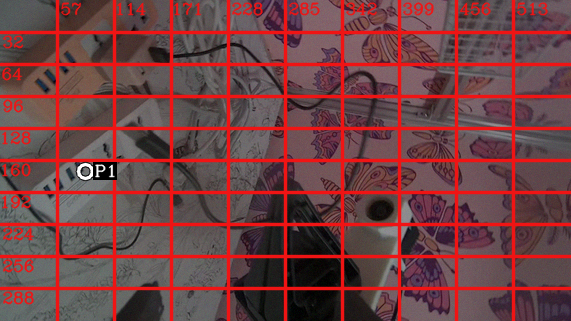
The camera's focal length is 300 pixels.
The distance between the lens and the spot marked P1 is 287 mm.
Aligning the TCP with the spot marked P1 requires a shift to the left.
